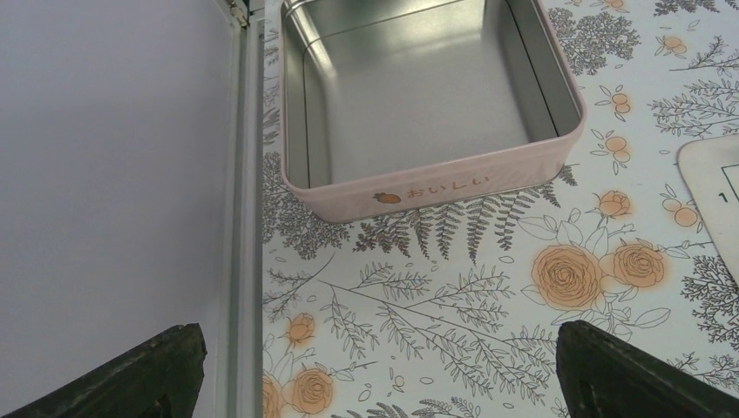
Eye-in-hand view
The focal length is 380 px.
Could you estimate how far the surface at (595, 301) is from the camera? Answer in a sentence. The surface at (595, 301) lies at roughly 22.0 centimeters from the camera.
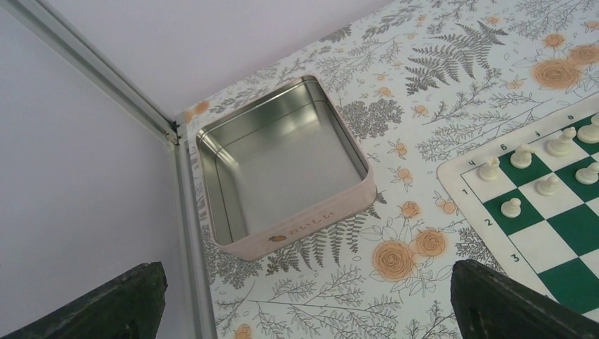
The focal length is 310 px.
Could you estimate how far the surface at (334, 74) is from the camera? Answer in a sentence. The surface at (334, 74) lies at roughly 46.3 centimeters from the camera.
